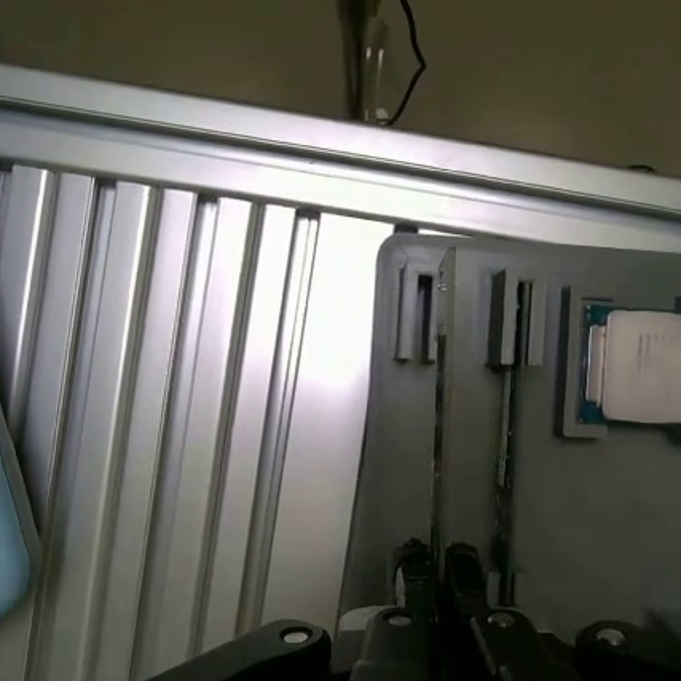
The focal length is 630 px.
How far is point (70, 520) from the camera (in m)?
0.24
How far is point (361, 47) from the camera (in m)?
0.50
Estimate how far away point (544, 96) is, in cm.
110.8
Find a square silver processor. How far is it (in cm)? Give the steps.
Position in the image: (648, 358)
Endpoints: (647, 423), (652, 312)
Apparent span = sqrt((652 - 647)^2 + (423 - 312)^2) = 111 px
True span: about 4.2 cm
Distance = focal length * true span / apparent span = 630 * 4.2 / 111 = 23.8 cm
